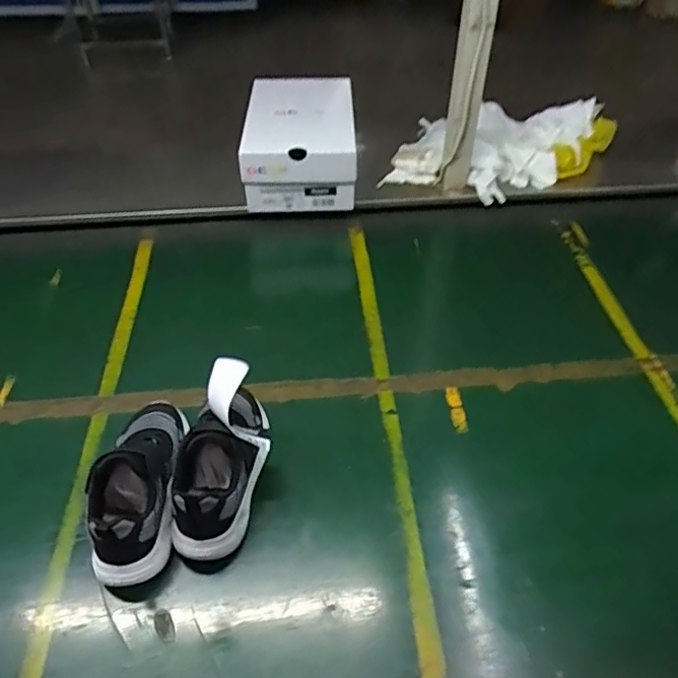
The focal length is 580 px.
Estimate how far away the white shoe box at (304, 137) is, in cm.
102.4
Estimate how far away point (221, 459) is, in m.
0.56
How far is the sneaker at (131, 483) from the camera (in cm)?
59.7
